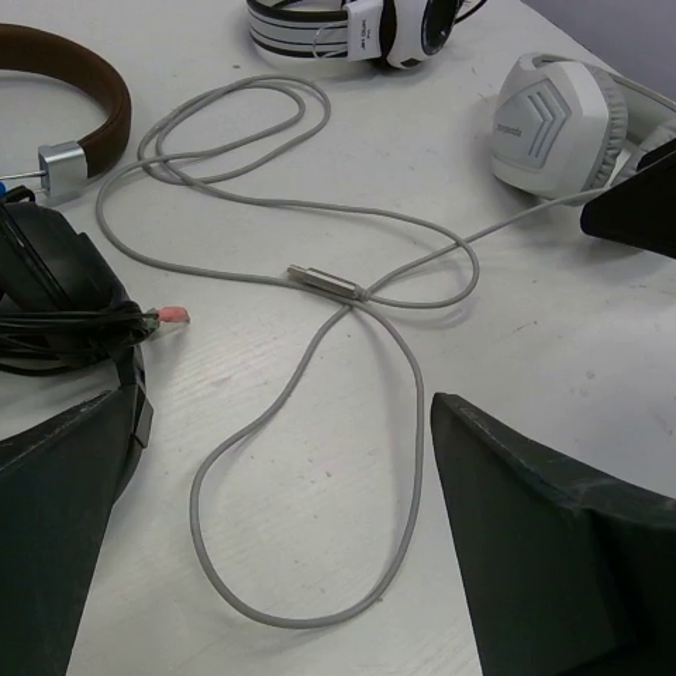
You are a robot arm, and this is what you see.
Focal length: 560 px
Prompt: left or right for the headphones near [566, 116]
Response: Right for the headphones near [566, 116].

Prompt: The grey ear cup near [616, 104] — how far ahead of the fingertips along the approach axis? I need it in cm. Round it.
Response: Something like 27 centimetres.

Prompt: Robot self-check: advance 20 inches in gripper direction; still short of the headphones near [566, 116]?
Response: no

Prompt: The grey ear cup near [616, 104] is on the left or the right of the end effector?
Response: The answer is right.

